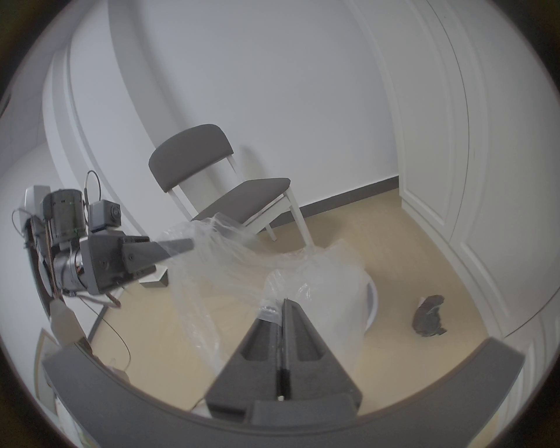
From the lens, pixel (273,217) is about 49.5 cm away.
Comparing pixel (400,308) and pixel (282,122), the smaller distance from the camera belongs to pixel (400,308).
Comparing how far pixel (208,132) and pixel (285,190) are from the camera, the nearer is pixel (285,190).
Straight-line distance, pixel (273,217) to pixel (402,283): 54.5 cm.
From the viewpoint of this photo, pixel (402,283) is 44.2 cm away.
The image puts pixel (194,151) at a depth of 58.8 cm.
